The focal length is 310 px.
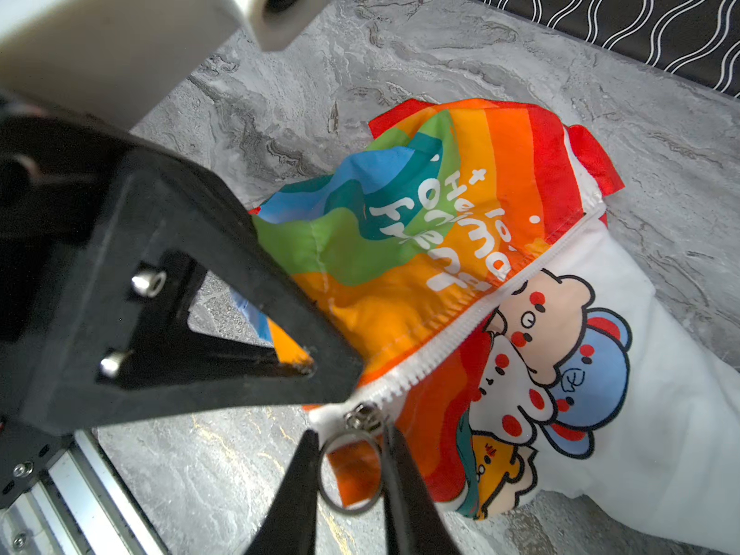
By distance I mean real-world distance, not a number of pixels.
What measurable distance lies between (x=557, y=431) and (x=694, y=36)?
494 millimetres

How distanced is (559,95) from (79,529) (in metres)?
0.652

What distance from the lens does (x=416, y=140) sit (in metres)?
0.286

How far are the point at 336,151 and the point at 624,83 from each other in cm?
37.2

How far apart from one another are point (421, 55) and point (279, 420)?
47.2 cm

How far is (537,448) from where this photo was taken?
231mm

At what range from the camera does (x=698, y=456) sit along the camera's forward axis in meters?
0.230

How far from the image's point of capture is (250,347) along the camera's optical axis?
4.09 inches

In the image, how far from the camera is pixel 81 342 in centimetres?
6.3

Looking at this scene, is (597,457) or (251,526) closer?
(597,457)

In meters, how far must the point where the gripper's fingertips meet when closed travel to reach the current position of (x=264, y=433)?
0.215

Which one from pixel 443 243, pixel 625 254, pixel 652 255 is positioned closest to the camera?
pixel 443 243

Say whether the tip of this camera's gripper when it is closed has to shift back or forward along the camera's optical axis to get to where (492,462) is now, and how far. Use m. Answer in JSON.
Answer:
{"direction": "forward", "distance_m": 0.148}

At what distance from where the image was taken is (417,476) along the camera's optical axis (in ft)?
0.250

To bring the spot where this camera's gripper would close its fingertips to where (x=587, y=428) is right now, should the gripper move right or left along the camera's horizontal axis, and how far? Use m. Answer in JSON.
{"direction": "right", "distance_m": 0.156}

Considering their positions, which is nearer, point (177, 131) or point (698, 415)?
point (698, 415)

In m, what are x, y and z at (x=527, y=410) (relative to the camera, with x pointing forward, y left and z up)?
(0.242, -0.116, -0.092)

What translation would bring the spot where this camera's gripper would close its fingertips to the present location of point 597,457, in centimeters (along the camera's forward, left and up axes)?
(12.3, -15.7, -6.3)

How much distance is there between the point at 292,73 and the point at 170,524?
506mm

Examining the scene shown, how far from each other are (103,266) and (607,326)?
0.307 metres

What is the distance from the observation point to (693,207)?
13.49 inches

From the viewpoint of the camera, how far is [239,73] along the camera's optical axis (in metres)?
0.439

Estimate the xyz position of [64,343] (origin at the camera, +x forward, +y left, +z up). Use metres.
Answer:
(0.061, 0.064, -0.013)

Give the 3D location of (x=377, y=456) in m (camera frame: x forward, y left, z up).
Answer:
(0.081, -0.001, -0.043)

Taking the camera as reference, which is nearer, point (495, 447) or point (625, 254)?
point (495, 447)

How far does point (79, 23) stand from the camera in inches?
2.26

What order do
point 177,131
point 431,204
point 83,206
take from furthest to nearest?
point 177,131 > point 431,204 > point 83,206
